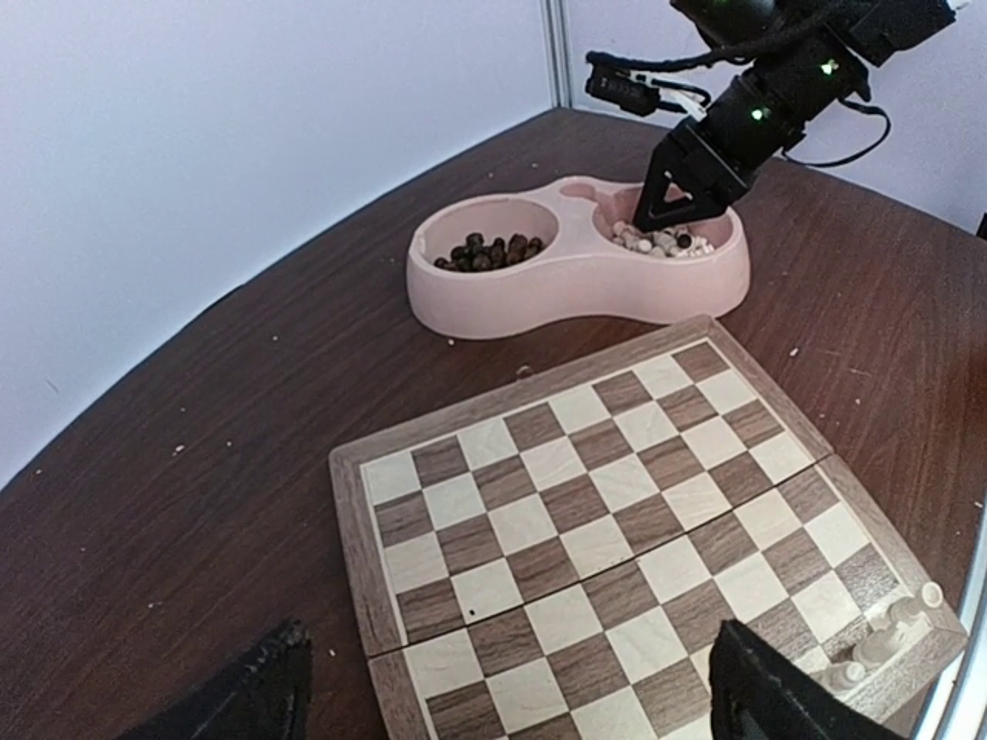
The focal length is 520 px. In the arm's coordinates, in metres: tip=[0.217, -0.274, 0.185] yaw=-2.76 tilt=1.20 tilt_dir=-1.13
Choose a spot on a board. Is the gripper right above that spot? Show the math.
Board: at (557, 535)
Where the gripper would land: (558, 732)
Error right in the picture ≈ 0.003 m
Error up in the picture ≈ 0.103 m
Picture right, in the arm's axes = (cos(yaw), sin(yaw)) = (cos(-2.76), sin(-2.76)) = (-0.928, -0.372)
Picture up, in the arm's axes = (-sin(yaw), cos(yaw)) = (0.372, -0.928)
Move = error right × picture right + error up × picture up = 0.003 × (-0.928, -0.372) + 0.103 × (0.372, -0.928) = (0.036, -0.097) m
Goal = tip + move = (0.217, -0.274) + (0.036, -0.097) = (0.253, -0.371) m
Distance to move = √(0.036² + (-0.097)²) = 0.103 m
Lined up (within 0.02 m)? 0.103 ≥ 0.02, so no
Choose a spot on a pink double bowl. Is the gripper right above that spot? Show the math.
Pink double bowl: at (583, 276)
Where the gripper would land: (558, 732)
Error right in the picture ≈ 0.035 m
Error up in the picture ≈ 0.311 m
Picture right, in the arm's axes = (cos(yaw), sin(yaw)) = (cos(-2.76), sin(-2.76)) = (-0.928, -0.372)
Picture up, in the arm's axes = (-sin(yaw), cos(yaw)) = (0.372, -0.928)
Move = error right × picture right + error up × picture up = 0.035 × (-0.928, -0.372) + 0.311 × (0.372, -0.928) = (0.083, -0.302) m
Goal = tip + move = (0.217, -0.274) + (0.083, -0.302) = (0.300, -0.576) m
Distance to move = √(0.083² + (-0.302)²) = 0.313 m
Lined up (within 0.02 m)? 0.313 ≥ 0.02, so no
